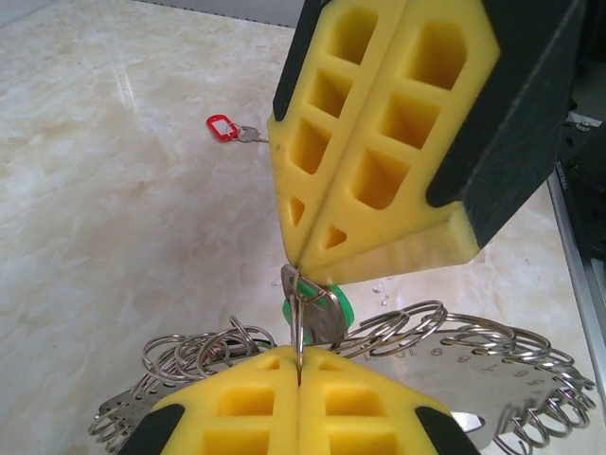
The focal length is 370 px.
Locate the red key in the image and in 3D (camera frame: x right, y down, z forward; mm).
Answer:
[223,125], at (-75, -109, 386)

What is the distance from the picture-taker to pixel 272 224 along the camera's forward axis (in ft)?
1.002

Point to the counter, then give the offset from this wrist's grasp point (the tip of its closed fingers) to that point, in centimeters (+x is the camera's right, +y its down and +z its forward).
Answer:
(113, 218), offset (-14.9, -4.4, 20.5)

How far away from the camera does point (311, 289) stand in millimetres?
93

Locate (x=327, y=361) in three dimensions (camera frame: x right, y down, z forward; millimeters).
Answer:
(7, 29, 83)

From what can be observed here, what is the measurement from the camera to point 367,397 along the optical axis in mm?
72

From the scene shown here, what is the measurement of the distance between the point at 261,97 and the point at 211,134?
8.9cm

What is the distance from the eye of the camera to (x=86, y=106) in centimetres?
40.0

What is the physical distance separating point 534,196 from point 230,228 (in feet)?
0.925

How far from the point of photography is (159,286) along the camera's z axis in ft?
0.858

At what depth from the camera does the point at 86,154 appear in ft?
1.142

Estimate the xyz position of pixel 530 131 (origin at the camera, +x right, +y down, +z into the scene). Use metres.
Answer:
(0.040, -0.017, 0.063)

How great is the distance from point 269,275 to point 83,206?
0.169m

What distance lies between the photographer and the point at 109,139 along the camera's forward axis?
1.194ft

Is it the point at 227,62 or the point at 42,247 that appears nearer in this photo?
the point at 42,247

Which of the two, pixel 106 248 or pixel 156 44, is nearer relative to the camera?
pixel 106 248

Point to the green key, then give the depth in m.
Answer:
[334,301], 0.100 m

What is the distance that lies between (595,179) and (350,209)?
1.224 feet

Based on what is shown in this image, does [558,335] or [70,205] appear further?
[70,205]

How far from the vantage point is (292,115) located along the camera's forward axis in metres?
0.085

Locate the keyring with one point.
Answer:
(434, 323)
